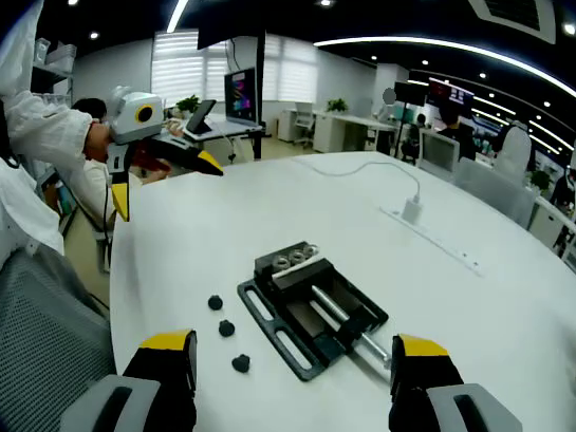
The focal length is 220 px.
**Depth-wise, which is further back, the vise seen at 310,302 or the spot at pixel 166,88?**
spot at pixel 166,88

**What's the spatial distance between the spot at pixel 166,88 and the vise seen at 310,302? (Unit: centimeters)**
458.9

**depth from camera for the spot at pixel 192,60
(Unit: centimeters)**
329.2

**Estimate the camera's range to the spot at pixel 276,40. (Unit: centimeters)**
375.8

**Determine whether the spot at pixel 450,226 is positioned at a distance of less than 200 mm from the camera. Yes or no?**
No

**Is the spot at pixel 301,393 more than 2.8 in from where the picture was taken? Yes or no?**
Yes

